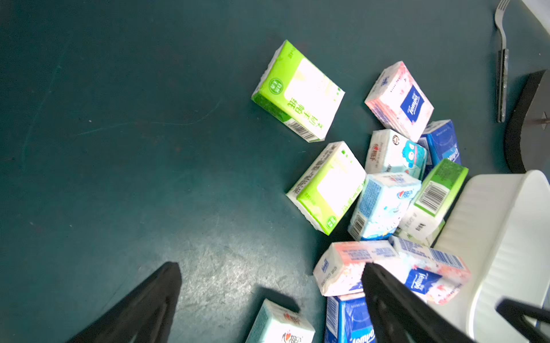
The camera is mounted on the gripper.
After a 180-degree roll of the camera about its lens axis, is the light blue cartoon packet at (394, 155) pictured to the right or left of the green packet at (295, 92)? Left.
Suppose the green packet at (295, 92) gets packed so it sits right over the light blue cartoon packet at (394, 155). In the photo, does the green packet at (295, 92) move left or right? Right.
